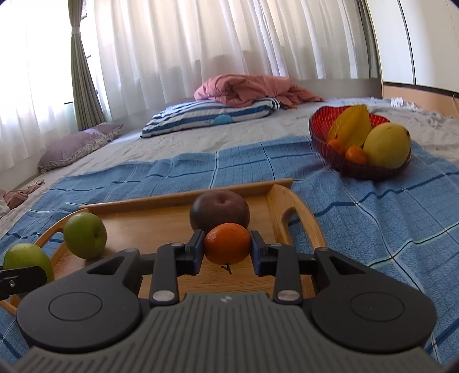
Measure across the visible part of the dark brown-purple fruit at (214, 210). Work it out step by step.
True span ≈ 6.2 cm
Endpoints: (189, 214), (248, 206)
Span in the image = √((248 - 189)² + (214 - 206)²) = 60 px
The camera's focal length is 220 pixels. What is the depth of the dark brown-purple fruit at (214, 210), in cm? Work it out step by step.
Distance = focal length × true span / span in the image = 220 × 6.2 / 60 = 22.7 cm
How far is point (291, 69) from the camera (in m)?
1.285
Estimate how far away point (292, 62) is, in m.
1.264
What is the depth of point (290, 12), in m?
1.119
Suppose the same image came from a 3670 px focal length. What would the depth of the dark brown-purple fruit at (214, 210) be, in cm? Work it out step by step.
Distance = focal length × true span / span in the image = 3670 × 6.2 / 60 = 379.2 cm
